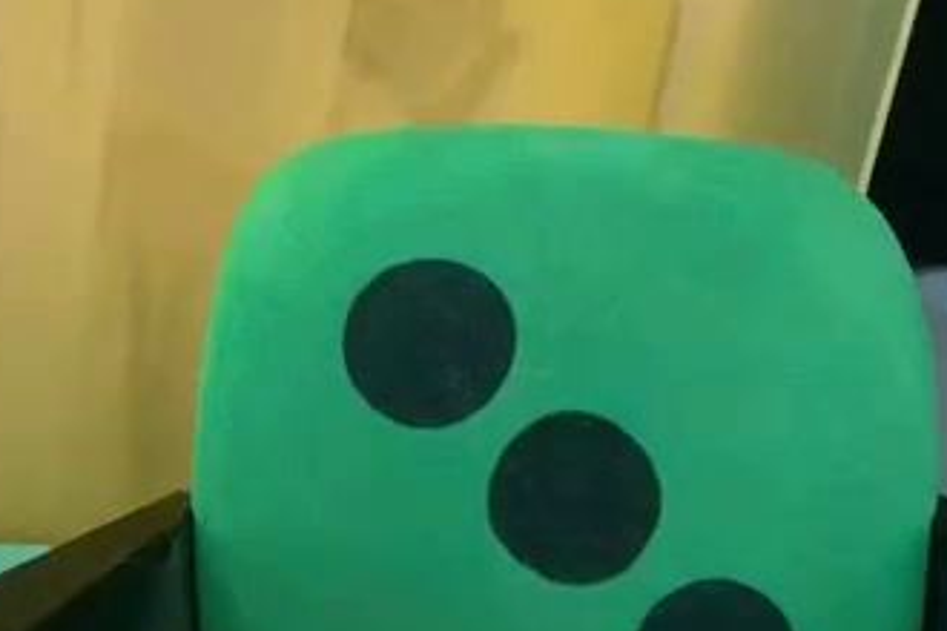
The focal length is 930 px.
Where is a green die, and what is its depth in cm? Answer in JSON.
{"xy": [566, 471], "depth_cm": 9.4}
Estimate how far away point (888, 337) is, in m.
0.09
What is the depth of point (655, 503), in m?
0.09
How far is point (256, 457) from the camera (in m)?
0.10
